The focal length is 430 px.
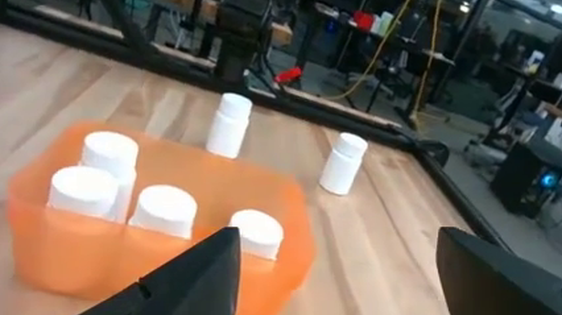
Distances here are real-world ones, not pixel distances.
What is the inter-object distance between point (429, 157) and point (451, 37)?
13.004 feet

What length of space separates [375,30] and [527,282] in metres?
4.047

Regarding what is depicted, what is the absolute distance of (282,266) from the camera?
25.8cm

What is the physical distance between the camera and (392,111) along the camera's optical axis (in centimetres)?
429.2

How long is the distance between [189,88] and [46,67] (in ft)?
0.650

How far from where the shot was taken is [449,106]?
14.456 feet

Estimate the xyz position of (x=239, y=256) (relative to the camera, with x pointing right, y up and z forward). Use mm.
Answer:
(-10, -24, 102)

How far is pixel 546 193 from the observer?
3.126 meters

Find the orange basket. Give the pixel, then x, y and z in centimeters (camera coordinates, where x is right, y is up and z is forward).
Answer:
[46, 252], at (-13.2, -5.4, 24.8)

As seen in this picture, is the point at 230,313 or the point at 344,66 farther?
the point at 344,66

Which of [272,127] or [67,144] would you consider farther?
[272,127]

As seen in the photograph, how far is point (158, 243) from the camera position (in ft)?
0.806

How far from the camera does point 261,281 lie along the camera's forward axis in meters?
0.259

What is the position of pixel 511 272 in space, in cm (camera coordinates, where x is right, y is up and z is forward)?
(4.2, -2.1, 7.6)

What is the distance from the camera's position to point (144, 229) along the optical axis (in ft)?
0.803

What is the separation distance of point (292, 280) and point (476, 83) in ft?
15.058

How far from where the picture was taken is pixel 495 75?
4237 mm

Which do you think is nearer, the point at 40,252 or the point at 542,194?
the point at 40,252
